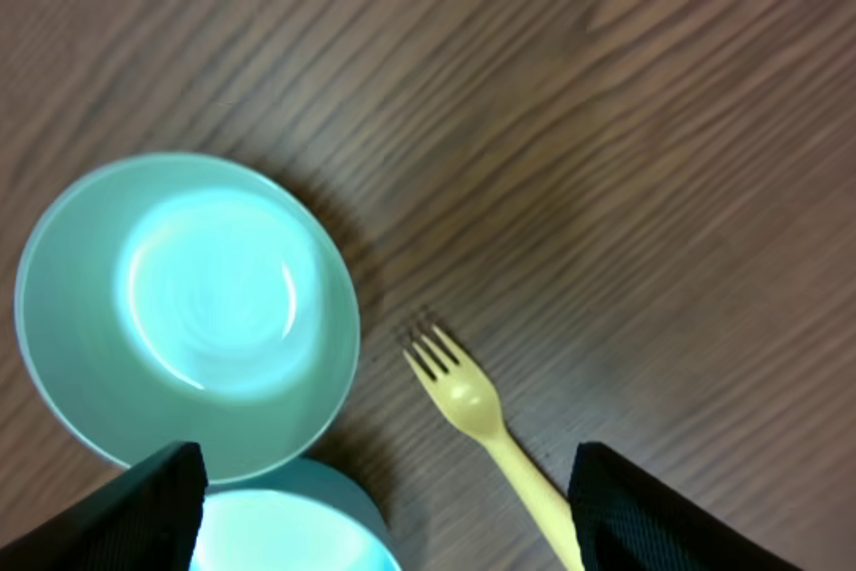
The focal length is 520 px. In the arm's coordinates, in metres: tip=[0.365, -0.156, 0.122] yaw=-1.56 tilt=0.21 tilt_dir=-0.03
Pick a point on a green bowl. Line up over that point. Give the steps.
Green bowl: at (187, 308)
Where the gripper would land: (378, 298)
Error right in the picture ≈ -0.082 m
Error up in the picture ≈ -0.005 m
Picture right, in the arm's axes = (cos(yaw), sin(yaw)) = (cos(-1.56), sin(-1.56)) = (0.011, -1.000)
Picture up, in the arm's axes = (-sin(yaw), cos(yaw)) = (1.000, 0.011)
Move = error right * picture right + error up * picture up = -0.082 * (0.011, -1.000) + (-0.005) * (1.000, 0.011) = (-0.006, 0.082) m
Goal = tip + move = (0.365, -0.156) + (-0.006, 0.082) = (0.359, -0.074) m
Length of the move = sqrt((-0.006)^2 + 0.082^2) = 0.082 m
Already lined up (within 0.02 m)? 0.082 >= 0.02, so no
